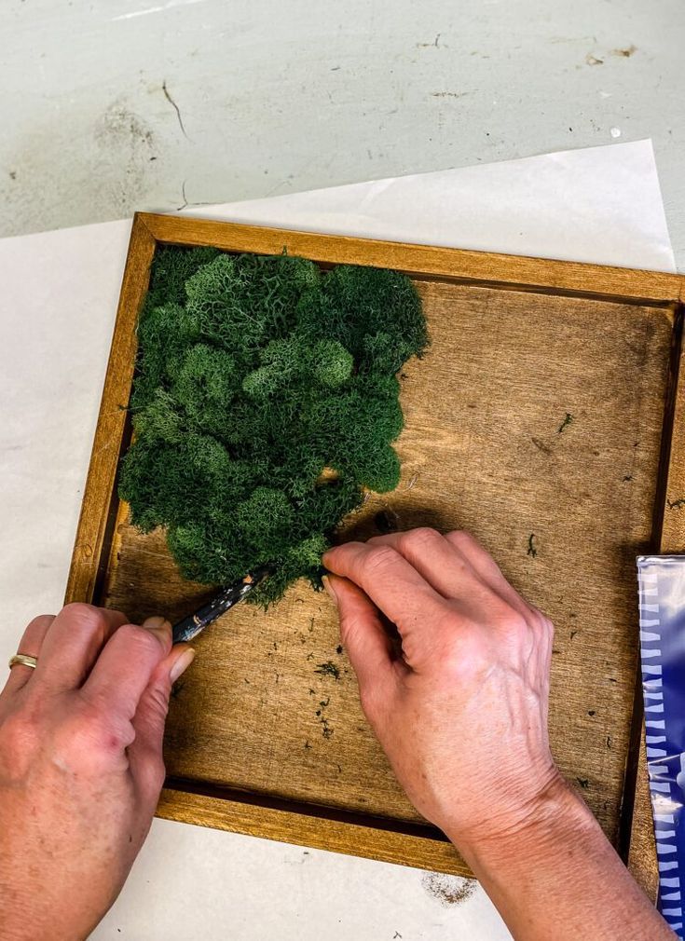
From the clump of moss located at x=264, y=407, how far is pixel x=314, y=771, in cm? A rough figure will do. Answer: 20
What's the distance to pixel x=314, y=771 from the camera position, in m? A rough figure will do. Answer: 0.49
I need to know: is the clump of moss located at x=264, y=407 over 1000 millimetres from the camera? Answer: nope
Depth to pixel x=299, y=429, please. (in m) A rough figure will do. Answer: 0.48
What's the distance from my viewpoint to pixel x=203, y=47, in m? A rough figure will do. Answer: 0.57
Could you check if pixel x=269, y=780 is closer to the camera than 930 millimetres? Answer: yep
